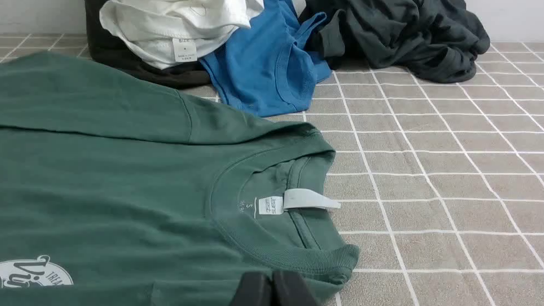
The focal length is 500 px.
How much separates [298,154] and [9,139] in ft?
0.870

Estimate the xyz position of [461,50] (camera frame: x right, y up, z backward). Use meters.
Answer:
(0.209, 0.113, -0.565)

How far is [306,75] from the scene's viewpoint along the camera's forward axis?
0.526 m

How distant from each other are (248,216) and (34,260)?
15.3cm

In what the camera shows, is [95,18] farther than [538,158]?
Yes

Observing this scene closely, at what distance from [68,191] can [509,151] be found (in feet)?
1.234

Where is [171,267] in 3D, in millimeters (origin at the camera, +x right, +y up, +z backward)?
(-68, -77, -330)

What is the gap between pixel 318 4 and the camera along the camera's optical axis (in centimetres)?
58.4

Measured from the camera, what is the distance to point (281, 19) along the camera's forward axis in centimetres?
56.5

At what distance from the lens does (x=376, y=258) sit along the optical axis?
1.127ft

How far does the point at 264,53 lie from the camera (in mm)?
551

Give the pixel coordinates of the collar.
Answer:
(278,252)

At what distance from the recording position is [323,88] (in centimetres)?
54.4

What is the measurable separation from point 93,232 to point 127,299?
7.6 cm

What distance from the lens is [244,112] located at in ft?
1.588

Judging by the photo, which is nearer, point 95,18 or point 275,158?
point 275,158

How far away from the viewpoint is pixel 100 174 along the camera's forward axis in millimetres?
419

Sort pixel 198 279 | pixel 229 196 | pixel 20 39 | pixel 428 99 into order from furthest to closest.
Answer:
pixel 20 39 → pixel 428 99 → pixel 229 196 → pixel 198 279
